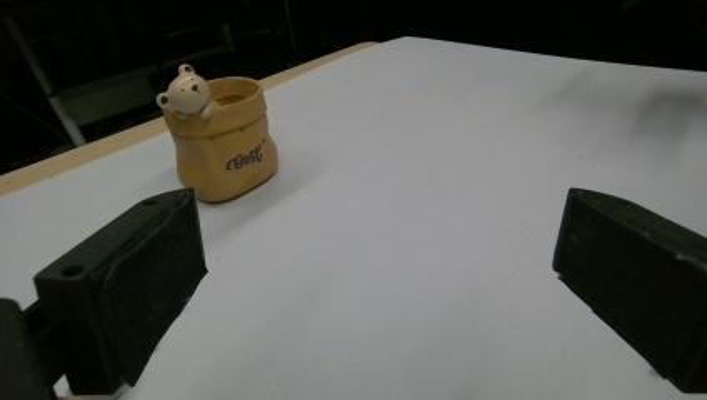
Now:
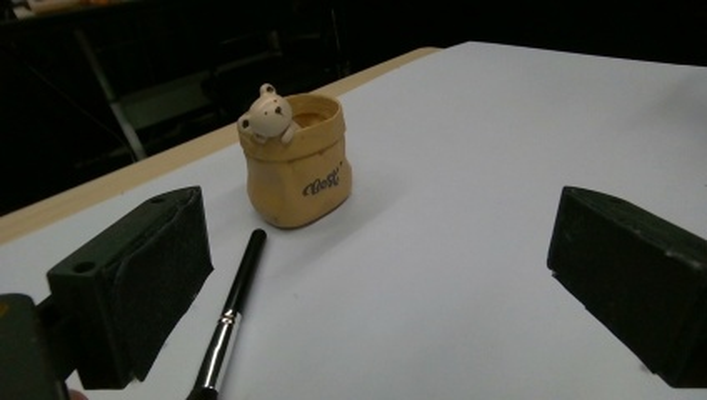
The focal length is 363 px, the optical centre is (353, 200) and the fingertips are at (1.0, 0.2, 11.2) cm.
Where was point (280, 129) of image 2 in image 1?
[199, 105]
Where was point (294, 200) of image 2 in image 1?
[217, 175]
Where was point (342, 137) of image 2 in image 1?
[264, 115]
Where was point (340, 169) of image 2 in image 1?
[264, 146]
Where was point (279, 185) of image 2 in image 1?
[202, 160]
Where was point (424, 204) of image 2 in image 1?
[343, 178]
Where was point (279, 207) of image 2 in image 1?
[204, 181]
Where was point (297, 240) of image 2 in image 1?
[221, 213]
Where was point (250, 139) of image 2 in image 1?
[173, 116]
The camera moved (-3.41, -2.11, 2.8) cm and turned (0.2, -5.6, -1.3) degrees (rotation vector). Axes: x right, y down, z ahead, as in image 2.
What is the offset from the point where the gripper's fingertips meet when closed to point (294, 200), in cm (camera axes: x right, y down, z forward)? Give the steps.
In image 1: (217, 175)
Lens distortion: small
With the camera's turn undone = (217, 175) rotated by (-0.2, 5.6, 1.3) degrees = (257, 174)
Disparity in x = 257 - 294 = -37 px
Pixels from centre = 257 - 353 = -96 px
Depth = (focal length * move right - pixels from centre * move ahead) / disparity = (363 * (-3.41) - (-96) * 2.8) / (-37) = (-1237.83 - (-268.8)) / (-37) = -969.03 / (-37) = 26.2 cm
Right of the camera = (x - centre x) * depth / focal length = (294 - 353) * 26.2 / 363 = -4.3 cm
Down from the camera = (y - centre y) * depth / focal length = (200 - 200) * 26.2 / 363 = 0.0 cm
From the fingertips = (right, down, depth) - fingertips = (-4.3, 0.0, 26.2) - (1.0, 0.2, 11.2) = (-5.3, -0.2, 15.0) cm
Would the fingertips close on that exact spot? no
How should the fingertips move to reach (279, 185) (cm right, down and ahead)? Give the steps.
In image 1: (202, 160)
Lens distortion: small
With the camera's turn undone = (202, 160) rotated by (-0.2, 5.6, 1.3) degrees = (243, 160)
Disparity in x = 243 - 279 = -36 px
Pixels from centre = 243 - 353 = -110 px
Depth = (focal length * move right - pixels from centre * move ahead) / disparity = (363 * (-3.41) - (-110) * 2.8) / (-36) = (-1237.83 - (-308)) / (-36) = -929.83 / (-36) = 25.8 cm
Right of the camera = (x - centre x) * depth / focal length = (279 - 353) * 25.8 / 363 = -5.3 cm
Down from the camera = (y - centre y) * depth / focal length = (185 - 200) * 25.8 / 363 = -1.1 cm
From the fingertips = (right, down, depth) - fingertips = (-5.3, -1.1, 25.8) - (1.0, 0.2, 11.2) = (-6.3, -1.3, 14.6) cm
Would the fingertips close on that exact spot? no
